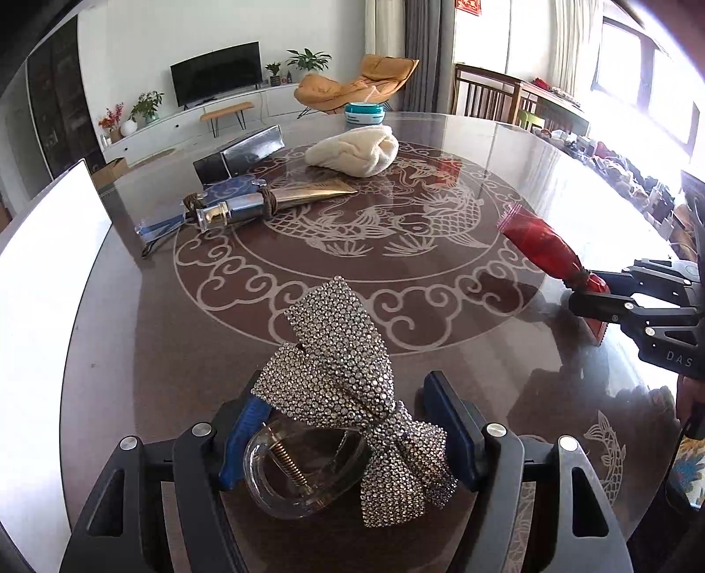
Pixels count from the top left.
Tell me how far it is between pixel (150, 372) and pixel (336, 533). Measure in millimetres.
It comes to 134 millimetres.

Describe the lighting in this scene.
Bright daylight, with glare on the table

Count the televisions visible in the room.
There is one television.

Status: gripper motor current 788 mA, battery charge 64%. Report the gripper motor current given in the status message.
788 mA

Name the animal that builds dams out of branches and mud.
The beaver

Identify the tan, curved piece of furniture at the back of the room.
It is a lounge chair.

